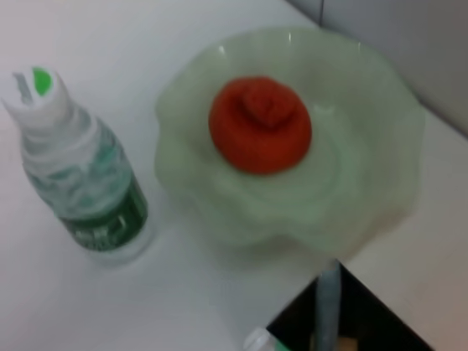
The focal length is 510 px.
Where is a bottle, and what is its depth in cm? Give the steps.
Position in the image: (80, 170)
Opposite edges: (33, 185), (115, 136)
Apparent size = √((115 − 33)² + (185 − 136)²) = 96 px
Physical size ≈ 5.8 cm
Distance = focal length × physical size / apparent size = 510 × 5.8 / 96 = 30.8 cm
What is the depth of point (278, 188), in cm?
44.0
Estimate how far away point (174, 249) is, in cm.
41.6
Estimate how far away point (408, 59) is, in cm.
48.6
